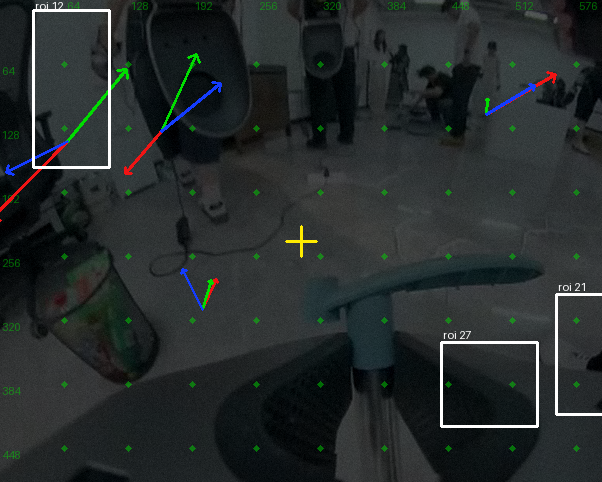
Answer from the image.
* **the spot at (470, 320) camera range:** 55.4cm.
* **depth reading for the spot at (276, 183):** 153.7cm.
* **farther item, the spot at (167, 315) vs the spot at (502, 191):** The spot at (502, 191).
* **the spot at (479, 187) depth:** 118.6cm.
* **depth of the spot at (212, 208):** 117.6cm.
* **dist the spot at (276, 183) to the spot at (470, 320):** 132.7cm.
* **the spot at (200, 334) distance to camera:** 68.7cm.
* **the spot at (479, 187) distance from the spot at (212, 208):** 156.6cm.
